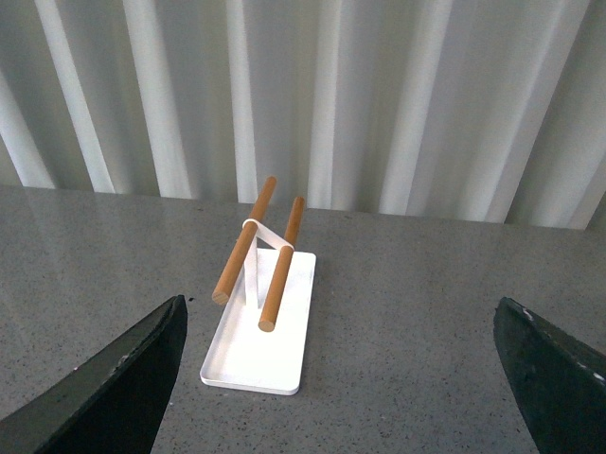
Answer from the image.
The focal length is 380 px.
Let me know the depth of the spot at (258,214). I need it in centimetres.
About 41.6 cm.
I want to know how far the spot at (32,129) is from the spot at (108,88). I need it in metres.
That's roughly 0.183 m.
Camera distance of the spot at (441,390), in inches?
15.7 in from the camera.
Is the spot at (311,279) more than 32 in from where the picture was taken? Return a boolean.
false
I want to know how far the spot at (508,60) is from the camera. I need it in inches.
Depth: 22.9 in.
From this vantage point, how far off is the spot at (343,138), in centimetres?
65.0 cm, roughly.
